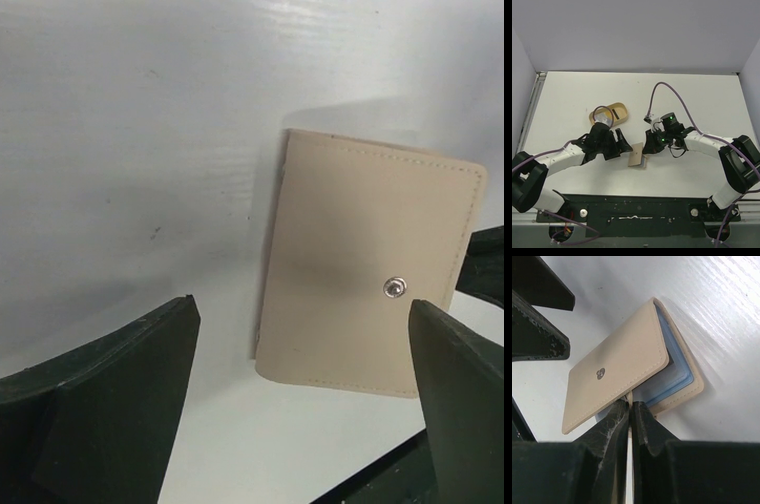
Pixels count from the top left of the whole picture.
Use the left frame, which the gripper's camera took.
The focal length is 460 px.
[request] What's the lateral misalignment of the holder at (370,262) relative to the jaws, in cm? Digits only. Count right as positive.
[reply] 2.5
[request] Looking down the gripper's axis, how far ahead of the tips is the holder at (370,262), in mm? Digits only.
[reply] 31
